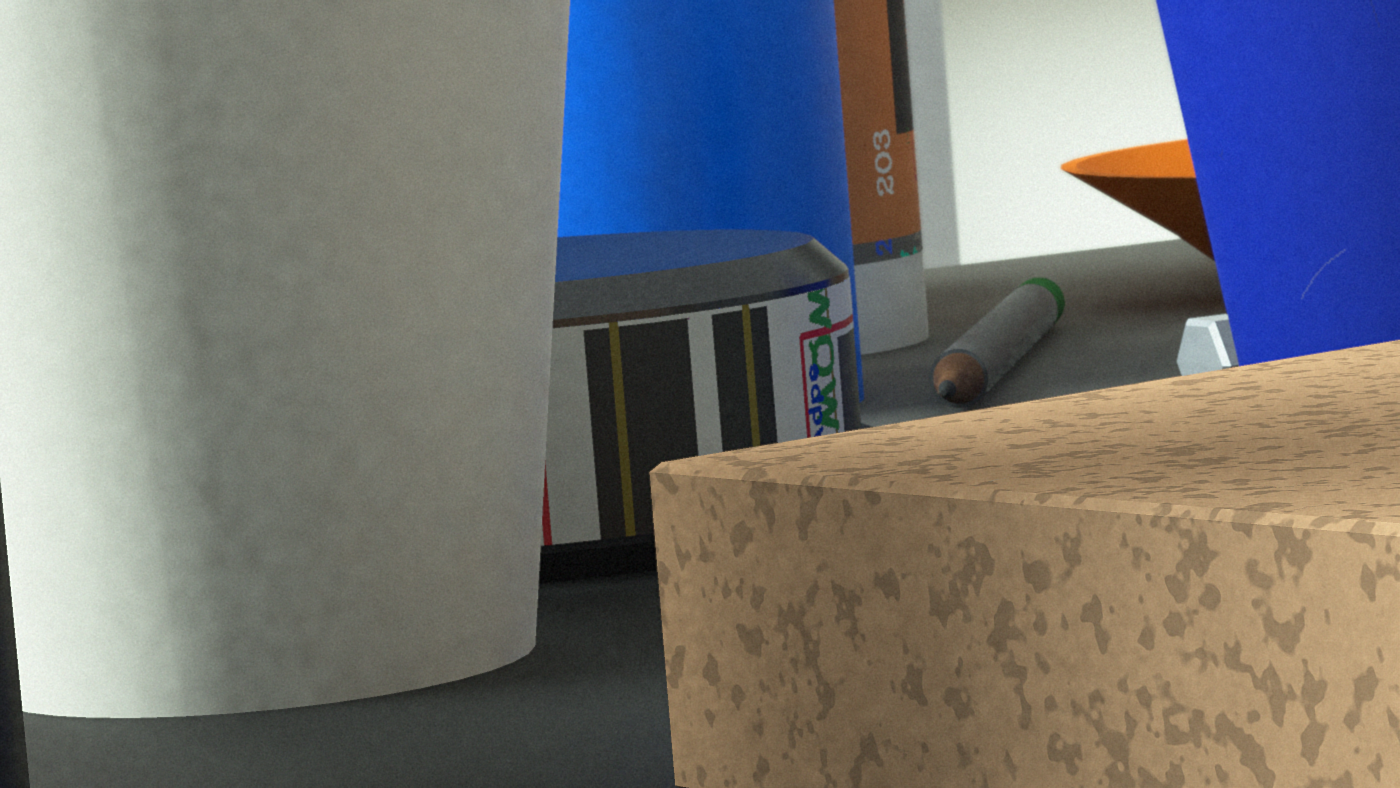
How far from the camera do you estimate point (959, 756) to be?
1.265 ft

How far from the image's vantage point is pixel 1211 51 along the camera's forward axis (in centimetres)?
60.6

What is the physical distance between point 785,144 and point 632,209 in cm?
2.6

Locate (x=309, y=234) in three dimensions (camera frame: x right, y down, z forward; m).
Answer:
(-0.039, -0.016, 0.472)

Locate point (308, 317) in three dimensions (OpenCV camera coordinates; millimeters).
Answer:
(-39, -8, 474)

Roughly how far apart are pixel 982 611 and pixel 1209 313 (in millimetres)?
449

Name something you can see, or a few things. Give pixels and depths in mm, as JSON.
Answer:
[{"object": "pen", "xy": [996, 343], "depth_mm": 728}]

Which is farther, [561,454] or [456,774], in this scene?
[561,454]

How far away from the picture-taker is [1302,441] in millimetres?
394

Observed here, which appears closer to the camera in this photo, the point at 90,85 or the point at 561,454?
the point at 90,85

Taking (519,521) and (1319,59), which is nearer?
(519,521)

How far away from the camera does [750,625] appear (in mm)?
407

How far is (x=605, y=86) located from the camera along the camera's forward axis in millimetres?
691

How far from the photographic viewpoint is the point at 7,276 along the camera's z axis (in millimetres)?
476

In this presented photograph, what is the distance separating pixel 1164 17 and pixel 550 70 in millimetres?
146

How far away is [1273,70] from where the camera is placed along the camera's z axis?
1.959 ft

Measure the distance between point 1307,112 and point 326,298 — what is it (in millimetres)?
168

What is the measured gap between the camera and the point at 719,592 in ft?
1.344
